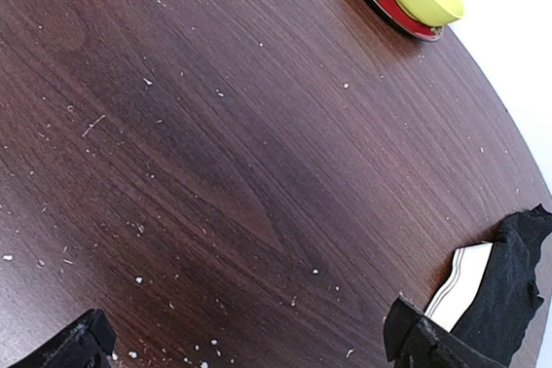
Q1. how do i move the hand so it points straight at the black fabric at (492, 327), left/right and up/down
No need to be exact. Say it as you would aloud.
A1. right: twenty-six centimetres; down: eighteen centimetres

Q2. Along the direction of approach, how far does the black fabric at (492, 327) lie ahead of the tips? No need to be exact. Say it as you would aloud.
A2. nine centimetres

